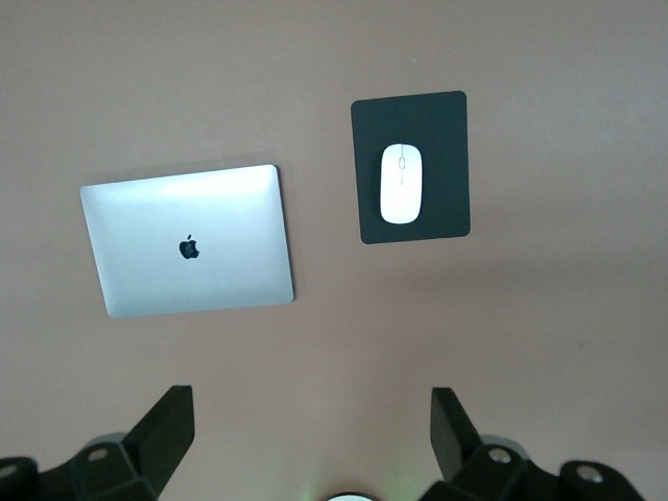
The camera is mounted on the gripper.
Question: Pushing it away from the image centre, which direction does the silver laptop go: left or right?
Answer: Left

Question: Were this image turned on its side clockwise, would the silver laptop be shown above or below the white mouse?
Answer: Above

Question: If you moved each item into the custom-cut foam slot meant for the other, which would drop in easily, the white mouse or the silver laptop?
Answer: The white mouse

